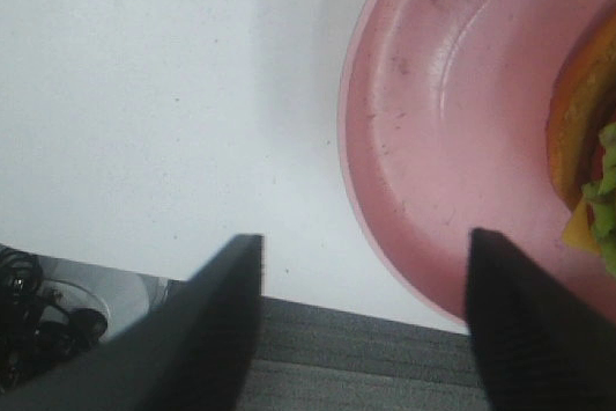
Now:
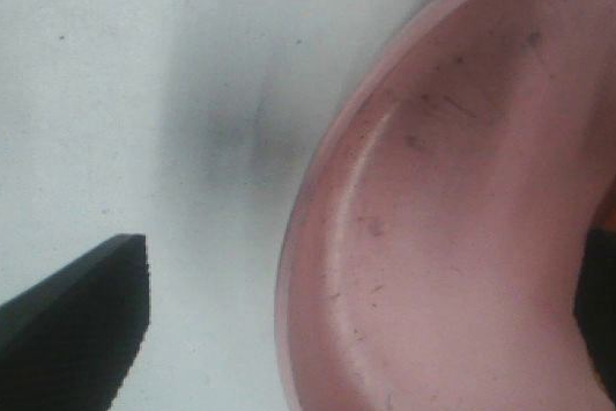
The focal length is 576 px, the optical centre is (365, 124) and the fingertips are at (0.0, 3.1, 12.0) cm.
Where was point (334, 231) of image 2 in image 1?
[375, 65]
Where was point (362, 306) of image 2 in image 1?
[390, 127]
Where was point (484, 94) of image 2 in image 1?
out of view
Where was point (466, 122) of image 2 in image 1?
out of view
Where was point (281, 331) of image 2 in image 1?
[342, 137]
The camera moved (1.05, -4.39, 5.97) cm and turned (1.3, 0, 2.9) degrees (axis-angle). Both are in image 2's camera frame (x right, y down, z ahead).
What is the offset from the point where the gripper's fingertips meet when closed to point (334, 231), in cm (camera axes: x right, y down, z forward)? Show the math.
In image 1: (375, 65)
Lens distortion: small
With the camera's turn undone = (375, 65) rotated by (-1.3, 0, -2.9) degrees = (372, 78)
Shift in y = 78 − 231 = -153 px
Pixels from centre = 78 − 124 = -46 px
Depth = (focal length × move down − pixels from centre × move ahead) / shift = (576 × (-4.39) − (-46) × 5.97) / (-153) = (-2528.64 − (-274.62)) / (-153) = -2254.02 / (-153) = 14.7 cm
Right of the camera = (x − centre x) × depth / focal length = (334 − 365) × 14.7 / 576 = -0.8 cm
Down from the camera = (y − centre y) × depth / focal length = (231 − 124) × 14.7 / 576 = 2.7 cm
Offset = (right, down, depth) − fingertips = (-0.8, 2.7, 14.7) − (0.0, 3.1, 12.0) = (-0.8, -0.4, 2.7) cm
If I closed now, would that point be between the fingertips? no
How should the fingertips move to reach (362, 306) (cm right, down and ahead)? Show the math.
In image 1: (390, 127)
Lens distortion: small
With the camera's turn undone = (390, 127) rotated by (-1.3, 0, -2.9) degrees = (390, 139)
Shift in y = 139 − 306 = -167 px
Pixels from centre = 139 − 124 = 15 px
Depth = (focal length × move down − pixels from centre × move ahead) / shift = (576 × (-4.39) − 15 × 5.97) / (-167) = (-2528.64 − 89.55) / (-167) = -2618.19 / (-167) = 15.7 cm
Right of the camera = (x − centre x) × depth / focal length = (362 − 365) × 15.7 / 576 = -0.1 cm
Down from the camera = (y − centre y) × depth / focal length = (306 − 124) × 15.7 / 576 = 5.0 cm
Offset = (right, down, depth) − fingertips = (-0.1, 5.0, 15.7) − (0.0, 3.1, 12.0) = (-0.1, 1.9, 3.7) cm
If I closed now, would that point be between the fingertips? no
